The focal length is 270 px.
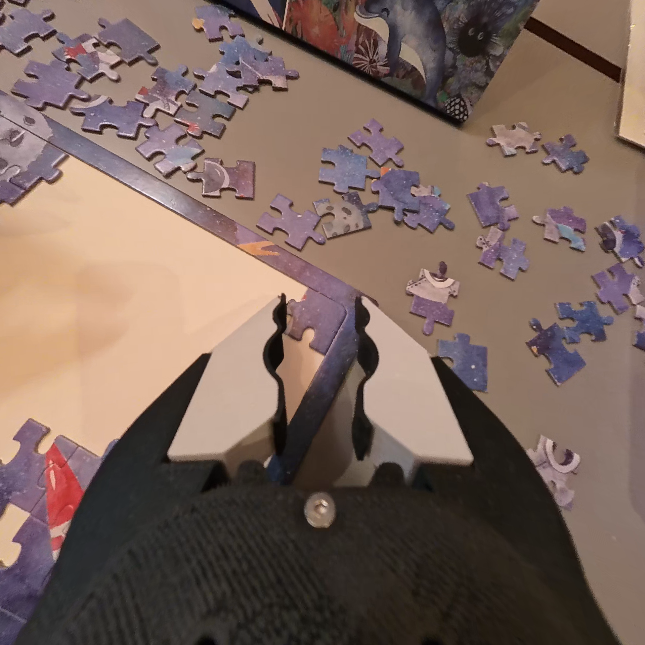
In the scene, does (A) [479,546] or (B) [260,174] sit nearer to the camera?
(A) [479,546]

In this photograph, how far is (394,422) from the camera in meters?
0.07

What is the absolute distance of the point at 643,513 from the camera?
15.7cm

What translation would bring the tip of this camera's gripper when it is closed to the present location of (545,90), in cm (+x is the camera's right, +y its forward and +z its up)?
(18.9, 7.8, 18.3)

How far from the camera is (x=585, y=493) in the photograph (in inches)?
6.11

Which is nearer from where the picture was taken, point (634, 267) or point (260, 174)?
point (260, 174)

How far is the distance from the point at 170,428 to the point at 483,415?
82 mm

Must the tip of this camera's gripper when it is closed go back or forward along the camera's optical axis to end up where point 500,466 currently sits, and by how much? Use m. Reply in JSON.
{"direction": "back", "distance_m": 0.092}

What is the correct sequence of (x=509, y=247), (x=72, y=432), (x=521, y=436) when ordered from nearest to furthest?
(x=72, y=432), (x=521, y=436), (x=509, y=247)

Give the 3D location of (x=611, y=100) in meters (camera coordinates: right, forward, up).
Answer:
(0.254, 0.237, 0.194)

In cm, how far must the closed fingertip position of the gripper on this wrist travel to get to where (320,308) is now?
1.0

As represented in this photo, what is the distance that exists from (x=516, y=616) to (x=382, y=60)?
27.9 cm

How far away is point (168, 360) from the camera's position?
0.14 metres

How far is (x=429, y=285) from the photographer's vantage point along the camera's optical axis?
0.17m

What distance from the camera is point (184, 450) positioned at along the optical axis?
6.3 centimetres

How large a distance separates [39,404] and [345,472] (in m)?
0.15

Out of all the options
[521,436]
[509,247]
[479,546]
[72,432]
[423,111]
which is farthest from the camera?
[423,111]

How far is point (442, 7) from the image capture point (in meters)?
0.17

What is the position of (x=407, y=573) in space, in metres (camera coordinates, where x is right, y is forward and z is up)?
(0.013, 0.043, -0.039)

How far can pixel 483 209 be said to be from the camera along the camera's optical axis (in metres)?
0.19

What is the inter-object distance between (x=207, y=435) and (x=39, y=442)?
4.89 inches

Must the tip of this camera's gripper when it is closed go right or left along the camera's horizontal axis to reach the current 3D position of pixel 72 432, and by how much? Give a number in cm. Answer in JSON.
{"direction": "left", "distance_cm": 12.0}

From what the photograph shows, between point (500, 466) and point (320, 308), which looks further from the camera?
point (320, 308)

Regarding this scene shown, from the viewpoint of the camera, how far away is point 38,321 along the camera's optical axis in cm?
13.9

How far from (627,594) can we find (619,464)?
6.5cm

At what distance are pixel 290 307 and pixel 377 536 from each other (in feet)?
0.41

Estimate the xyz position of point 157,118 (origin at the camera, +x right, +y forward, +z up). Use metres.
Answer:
(-0.108, 0.176, 0.133)
